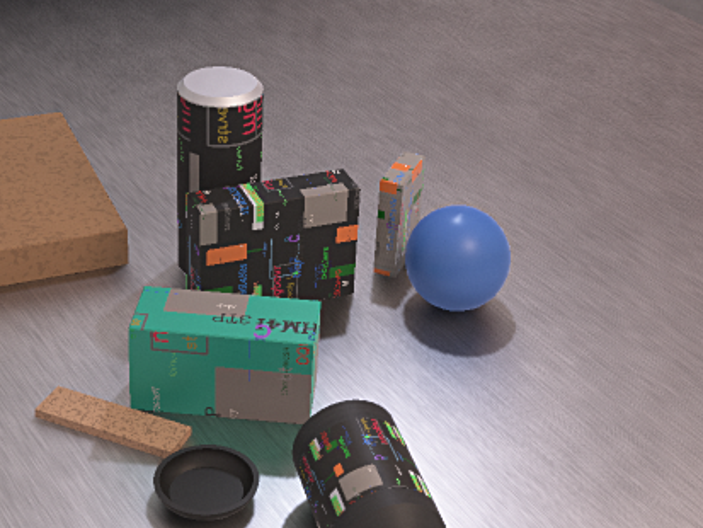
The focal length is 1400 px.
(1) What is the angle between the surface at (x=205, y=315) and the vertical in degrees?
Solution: 90 degrees
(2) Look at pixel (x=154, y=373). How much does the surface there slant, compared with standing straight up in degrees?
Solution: 0 degrees
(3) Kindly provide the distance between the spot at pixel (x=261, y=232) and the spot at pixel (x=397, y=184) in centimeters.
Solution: 10 centimetres
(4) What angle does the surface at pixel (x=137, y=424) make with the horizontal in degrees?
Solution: 0 degrees
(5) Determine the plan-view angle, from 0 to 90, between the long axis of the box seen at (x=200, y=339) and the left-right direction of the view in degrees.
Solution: 4 degrees
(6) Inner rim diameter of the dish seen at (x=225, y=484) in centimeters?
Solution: 5 centimetres
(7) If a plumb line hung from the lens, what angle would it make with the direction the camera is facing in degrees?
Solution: 58 degrees
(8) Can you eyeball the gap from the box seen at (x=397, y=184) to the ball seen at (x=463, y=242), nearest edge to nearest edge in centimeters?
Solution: 1 centimetre
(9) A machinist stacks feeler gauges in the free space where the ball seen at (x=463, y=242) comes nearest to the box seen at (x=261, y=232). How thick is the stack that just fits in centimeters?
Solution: 3 centimetres
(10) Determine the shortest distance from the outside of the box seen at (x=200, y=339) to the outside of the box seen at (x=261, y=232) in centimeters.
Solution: 5 centimetres
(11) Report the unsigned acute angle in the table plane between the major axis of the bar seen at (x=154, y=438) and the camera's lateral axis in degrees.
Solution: 22 degrees
